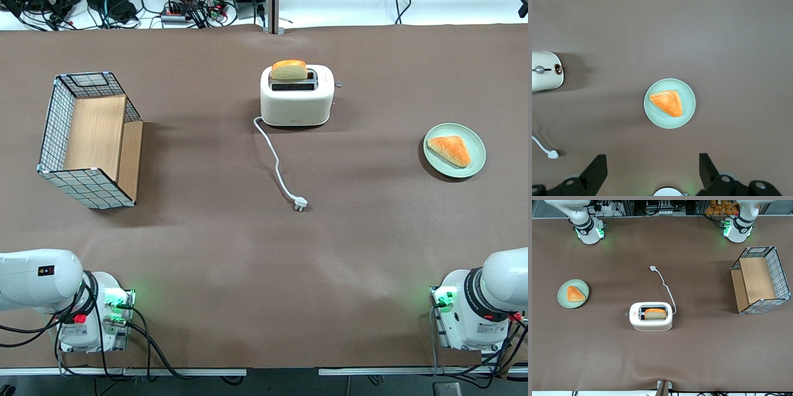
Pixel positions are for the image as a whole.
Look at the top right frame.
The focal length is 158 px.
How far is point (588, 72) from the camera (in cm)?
60.5
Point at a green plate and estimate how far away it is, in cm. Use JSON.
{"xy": [689, 112], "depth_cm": 62.1}
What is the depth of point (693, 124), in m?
0.64
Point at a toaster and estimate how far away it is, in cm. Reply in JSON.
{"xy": [546, 79], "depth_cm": 51.0}
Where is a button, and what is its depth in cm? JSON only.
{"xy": [539, 69], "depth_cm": 46.1}
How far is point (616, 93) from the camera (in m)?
0.62
